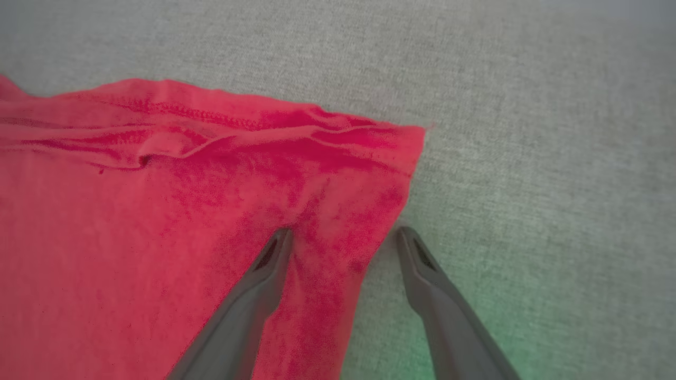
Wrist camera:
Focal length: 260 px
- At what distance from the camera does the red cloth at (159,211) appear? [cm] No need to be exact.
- 13 cm
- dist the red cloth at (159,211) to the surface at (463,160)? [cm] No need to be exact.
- 15 cm
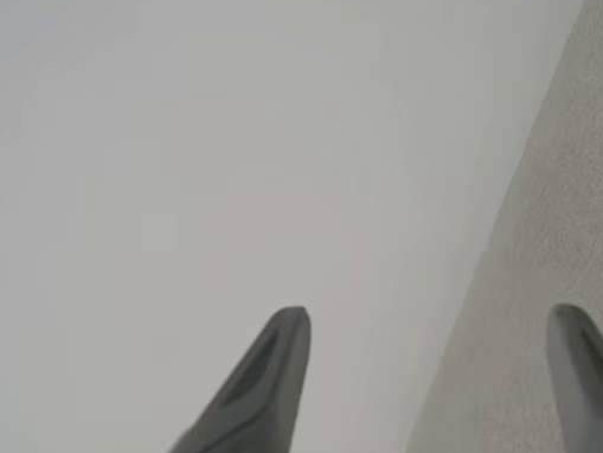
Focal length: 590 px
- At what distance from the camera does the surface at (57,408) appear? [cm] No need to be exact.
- 83 cm
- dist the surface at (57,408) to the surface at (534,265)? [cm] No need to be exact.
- 71 cm
